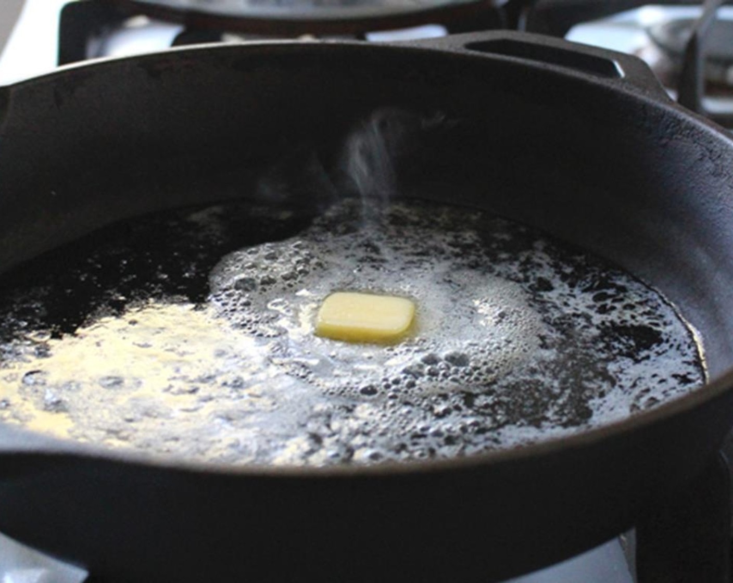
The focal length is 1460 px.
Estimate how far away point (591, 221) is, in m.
0.66
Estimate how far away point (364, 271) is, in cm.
62.4
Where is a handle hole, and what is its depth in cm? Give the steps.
Position in the image: (549, 56)
Opposite edges: (468, 43), (621, 71)
Span in pixels = √((621 - 468)² + (71 - 43)²) = 156 px
True span ≈ 7.1 cm
Distance from the camera = focal length × true span / span in pixels = 1460 × 7.1 / 156 = 66.4 cm
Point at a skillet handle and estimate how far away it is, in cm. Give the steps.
Position in the image: (558, 57)
Opposite edges: (404, 44), (668, 94)
Span in pixels = √((668 - 404)² + (94 - 44)²) = 269 px
True span ≈ 12.2 cm
Distance from the camera = focal length × true span / span in pixels = 1460 × 12.2 / 269 = 66.2 cm
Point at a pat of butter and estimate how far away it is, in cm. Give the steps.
Position in the image: (364, 317)
Opposite edges: (317, 317), (414, 316)
Span in pixels = √((414 - 317)² + (317 - 316)²) = 97 px
True span ≈ 3.8 cm
Distance from the camera = focal length × true span / span in pixels = 1460 × 3.8 / 97 = 57.2 cm
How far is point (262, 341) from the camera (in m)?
0.58
